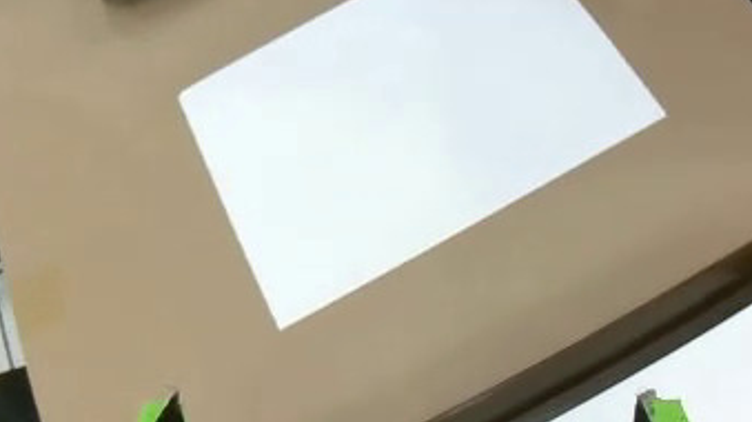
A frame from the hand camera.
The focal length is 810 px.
Lengthwise, the white sheet at [455, 87] comes in at around 0.259 meters.
Measured from the camera, the white sheet at [455, 87] is 0.499 meters away.
